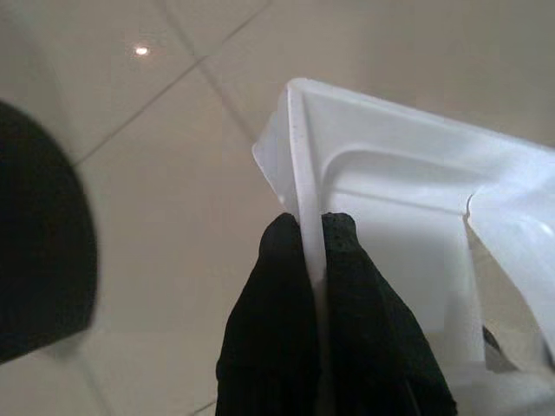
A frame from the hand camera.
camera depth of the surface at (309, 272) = 7.0 centimeters
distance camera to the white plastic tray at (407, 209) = 15.9 centimeters
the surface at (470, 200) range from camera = 17.2 centimeters
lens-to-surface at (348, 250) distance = 7.4 centimeters
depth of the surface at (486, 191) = 16.7 centimeters
